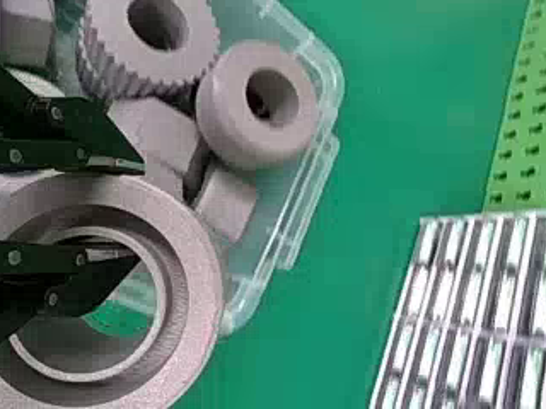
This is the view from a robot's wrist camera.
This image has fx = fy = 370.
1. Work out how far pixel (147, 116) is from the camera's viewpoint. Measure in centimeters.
31.2 centimeters
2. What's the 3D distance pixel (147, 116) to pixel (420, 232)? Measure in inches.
17.8 inches
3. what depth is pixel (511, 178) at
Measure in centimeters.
67.5 centimeters
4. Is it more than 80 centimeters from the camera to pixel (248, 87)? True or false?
false
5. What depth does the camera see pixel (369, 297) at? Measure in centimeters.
53.4 centimeters
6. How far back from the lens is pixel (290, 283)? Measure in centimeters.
47.2 centimeters
